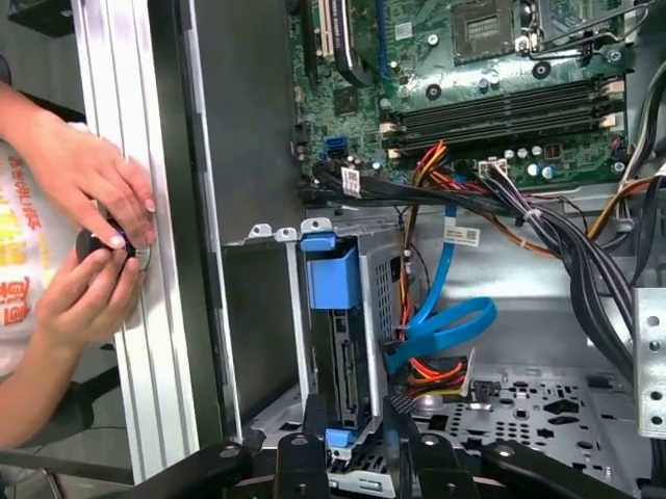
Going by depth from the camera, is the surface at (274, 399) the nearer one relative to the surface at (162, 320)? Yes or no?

yes

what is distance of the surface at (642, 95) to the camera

about 10.7 inches

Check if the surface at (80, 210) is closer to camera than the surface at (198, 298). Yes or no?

no

